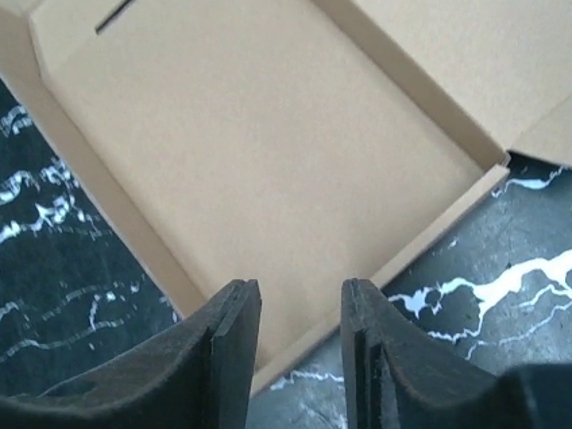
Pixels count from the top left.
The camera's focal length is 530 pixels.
Operator: Am I right that the surface at x=8, y=192 is closer to the camera than the surface at x=440, y=177, or not?
Robot: Nope.
Operator: What depth would a depth sensor at the camera report for the surface at x=480, y=173? Report lengths in inches. Leave out the unit.
Robot: 8.5
Operator: What's the depth of the surface at x=50, y=271 in this frame? Report lengths in inches. Leave out the unit.
Robot: 10.9
Operator: distance from camera to the surface at x=157, y=100? Report lengths in inches. Leave out the unit.
Robot: 10.6
Operator: Tell me the distance from the camera to the surface at x=273, y=158. Report lengths in inches. Leave out the unit.
Robot: 9.6
Operator: Measure the straight-line distance from the surface at x=157, y=100 to the surface at x=480, y=173. Report lengths in inches. Leave out the unit.
Robot: 6.3
